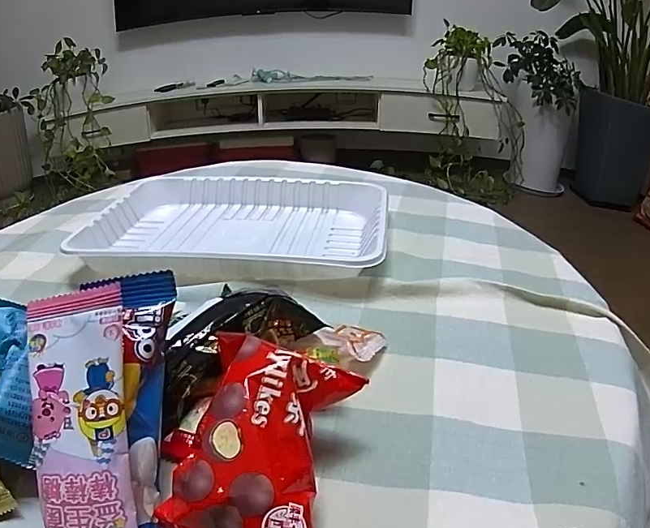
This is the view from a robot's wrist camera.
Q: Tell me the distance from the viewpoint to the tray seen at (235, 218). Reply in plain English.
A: In this image, the depth of the tray seen at (235, 218) is roughly 51.7 cm.
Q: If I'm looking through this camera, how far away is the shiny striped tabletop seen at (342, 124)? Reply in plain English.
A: I can't find the shiny striped tabletop in this picture.
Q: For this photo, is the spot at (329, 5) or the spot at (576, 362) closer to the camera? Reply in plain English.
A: Between the spot at (576, 362) and the spot at (329, 5), the nearer to the camera turns out to be the spot at (576, 362).
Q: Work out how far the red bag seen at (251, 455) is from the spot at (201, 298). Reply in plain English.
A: The straight-line distance between the red bag seen at (251, 455) and the spot at (201, 298) is 20.5 cm.
